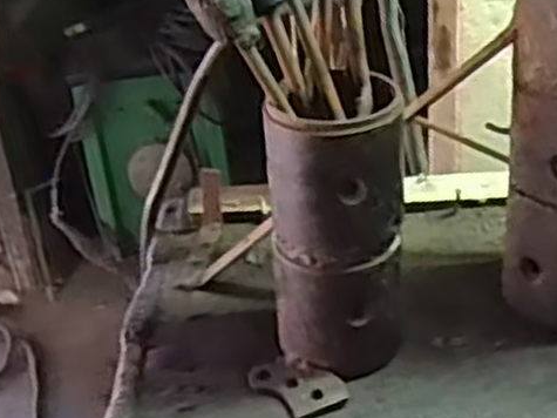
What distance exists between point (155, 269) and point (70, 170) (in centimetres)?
150.2

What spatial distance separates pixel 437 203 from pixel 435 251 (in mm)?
60

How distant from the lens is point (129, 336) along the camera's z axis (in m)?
0.631

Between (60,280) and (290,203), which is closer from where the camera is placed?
(290,203)

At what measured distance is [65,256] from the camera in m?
2.335

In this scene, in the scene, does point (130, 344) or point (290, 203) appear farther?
point (130, 344)

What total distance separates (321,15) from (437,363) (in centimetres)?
23.1

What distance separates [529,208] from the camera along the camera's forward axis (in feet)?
1.884

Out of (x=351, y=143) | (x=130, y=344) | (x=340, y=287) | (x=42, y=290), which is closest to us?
(x=351, y=143)

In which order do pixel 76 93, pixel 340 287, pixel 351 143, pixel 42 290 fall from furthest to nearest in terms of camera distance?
pixel 42 290 → pixel 76 93 → pixel 340 287 → pixel 351 143

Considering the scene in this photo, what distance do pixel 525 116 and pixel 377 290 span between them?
139mm

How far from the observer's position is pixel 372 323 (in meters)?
0.570

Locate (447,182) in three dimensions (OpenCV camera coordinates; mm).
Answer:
(137, -21, 742)

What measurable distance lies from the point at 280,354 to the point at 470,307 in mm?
138

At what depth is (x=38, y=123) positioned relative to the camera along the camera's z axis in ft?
7.190

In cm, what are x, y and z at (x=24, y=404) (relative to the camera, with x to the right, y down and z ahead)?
(-53.3, 40.8, 194.9)

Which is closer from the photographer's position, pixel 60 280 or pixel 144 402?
pixel 144 402

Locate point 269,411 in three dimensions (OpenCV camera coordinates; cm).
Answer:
(-0.6, 12.2, 56.4)

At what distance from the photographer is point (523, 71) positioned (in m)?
0.539

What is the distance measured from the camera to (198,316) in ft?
2.089

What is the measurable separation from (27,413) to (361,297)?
1.533 m

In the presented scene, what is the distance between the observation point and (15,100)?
2.117 metres

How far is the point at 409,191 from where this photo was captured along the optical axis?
744 millimetres
